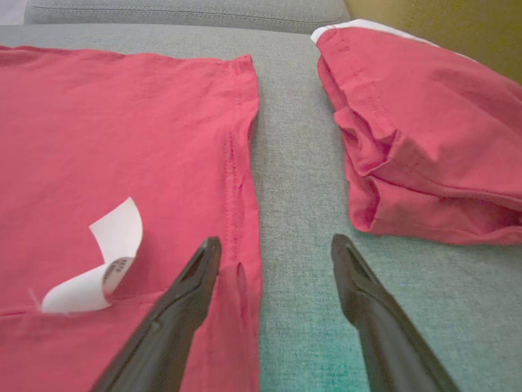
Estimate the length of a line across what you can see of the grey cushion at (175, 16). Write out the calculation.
True size ≈ 51.4 cm
Edge pixels: (25, 16), (347, 16)
Apparent size = 347 - 25 = 322 px
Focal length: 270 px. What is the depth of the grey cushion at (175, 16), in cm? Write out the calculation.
Distance = focal length · true size / apparent size = 270 · 51.4 / 322 = 43.1 cm
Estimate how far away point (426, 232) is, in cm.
14.0
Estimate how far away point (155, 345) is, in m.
0.063
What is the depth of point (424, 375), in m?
0.057
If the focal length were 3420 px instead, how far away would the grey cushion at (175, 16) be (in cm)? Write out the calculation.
Distance = focal length · true size / apparent size = 3420 · 51.4 / 322 = 545.9 cm
